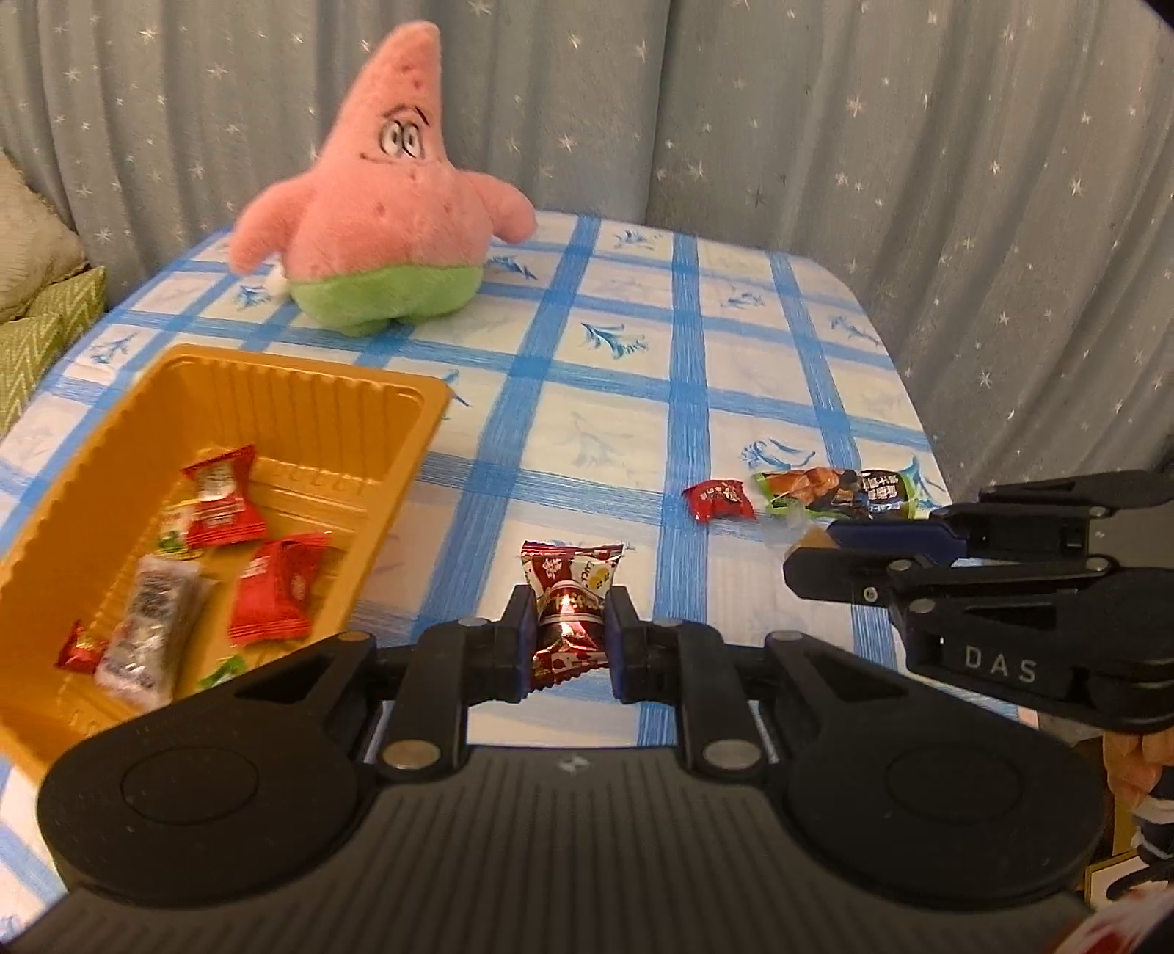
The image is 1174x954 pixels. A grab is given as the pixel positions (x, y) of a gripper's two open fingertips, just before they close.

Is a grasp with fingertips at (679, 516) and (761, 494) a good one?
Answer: No

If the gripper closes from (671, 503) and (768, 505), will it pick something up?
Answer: No

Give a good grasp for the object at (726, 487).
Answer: [[710, 476], [732, 536]]

